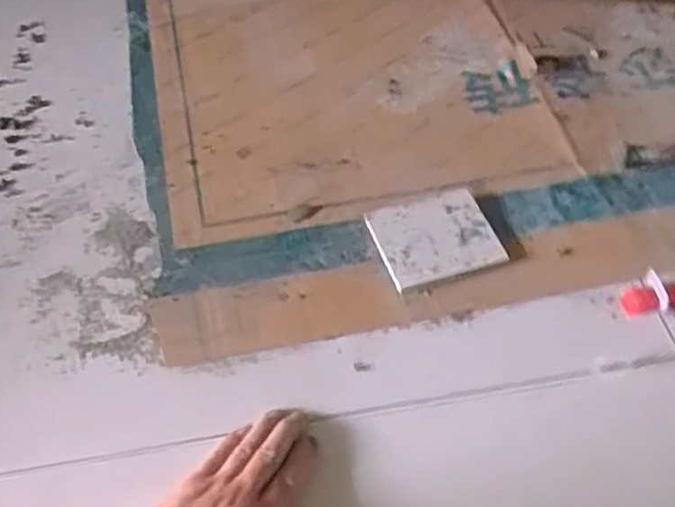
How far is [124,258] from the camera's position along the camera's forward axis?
0.696 metres

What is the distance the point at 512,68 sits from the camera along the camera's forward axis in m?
0.871

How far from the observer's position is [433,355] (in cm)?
62.6

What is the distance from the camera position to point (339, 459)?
1.826ft

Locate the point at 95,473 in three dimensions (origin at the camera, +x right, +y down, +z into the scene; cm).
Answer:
(-19.1, 17.3, 55.9)

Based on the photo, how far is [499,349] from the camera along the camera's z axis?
2.065 feet

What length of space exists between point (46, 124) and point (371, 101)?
1.213 ft

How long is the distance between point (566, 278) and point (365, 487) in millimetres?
286

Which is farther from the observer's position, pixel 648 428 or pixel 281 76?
pixel 281 76

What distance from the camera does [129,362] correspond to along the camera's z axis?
0.627 metres

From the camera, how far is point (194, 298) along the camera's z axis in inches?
25.94

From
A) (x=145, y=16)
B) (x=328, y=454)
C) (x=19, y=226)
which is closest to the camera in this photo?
(x=328, y=454)

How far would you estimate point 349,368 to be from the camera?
0.616 meters

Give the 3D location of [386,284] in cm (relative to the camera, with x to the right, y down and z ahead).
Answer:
(4.6, 2.9, 67.1)

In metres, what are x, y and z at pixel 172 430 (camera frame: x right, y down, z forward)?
(-0.135, 0.145, 0.581)

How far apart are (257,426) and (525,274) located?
0.293 metres

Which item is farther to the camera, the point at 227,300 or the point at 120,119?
the point at 120,119

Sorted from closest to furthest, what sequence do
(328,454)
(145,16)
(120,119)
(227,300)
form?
(328,454) → (227,300) → (120,119) → (145,16)

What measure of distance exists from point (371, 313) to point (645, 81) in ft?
1.580

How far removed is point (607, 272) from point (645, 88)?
0.976ft

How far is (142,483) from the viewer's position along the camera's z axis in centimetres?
55.4

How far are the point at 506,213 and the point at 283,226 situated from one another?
22.7 cm

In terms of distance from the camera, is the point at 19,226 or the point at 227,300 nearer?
the point at 227,300
